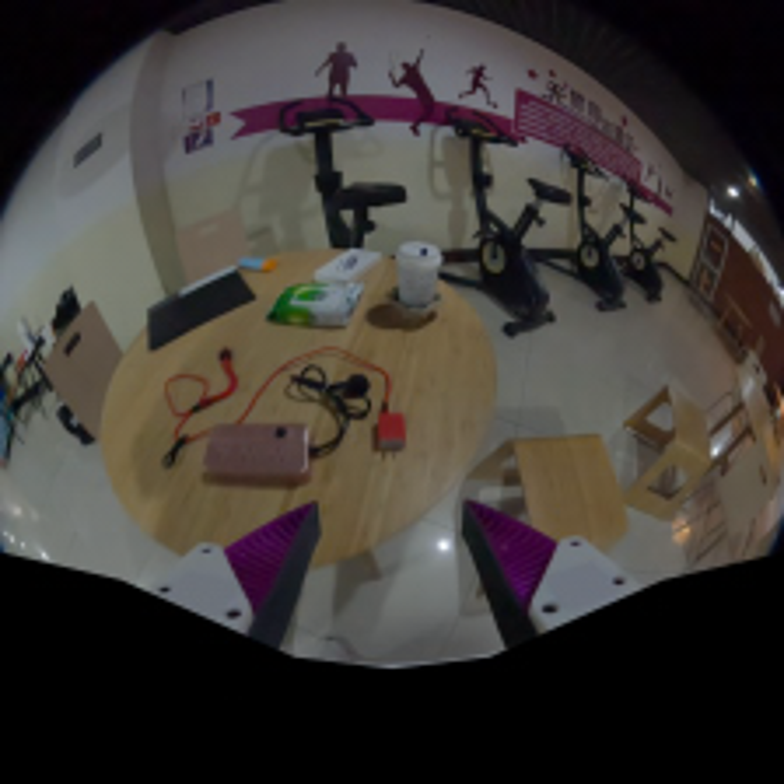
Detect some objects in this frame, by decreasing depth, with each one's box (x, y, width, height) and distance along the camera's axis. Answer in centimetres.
- black exercise bike: [532, 147, 102, 165], 224.6 cm
- black exercise bike: [441, 108, 129, 228], 187.3 cm
- wooden stool: [514, 434, 112, 116], 74.7 cm
- black laptop: [147, 270, 109, 80], 64.5 cm
- green wipes package: [266, 284, 98, 42], 61.0 cm
- white cup: [396, 242, 45, 66], 53.5 cm
- black cable: [287, 364, 84, 94], 49.3 cm
- red charger: [378, 410, 28, 42], 43.8 cm
- pink power bank: [203, 424, 109, 62], 38.6 cm

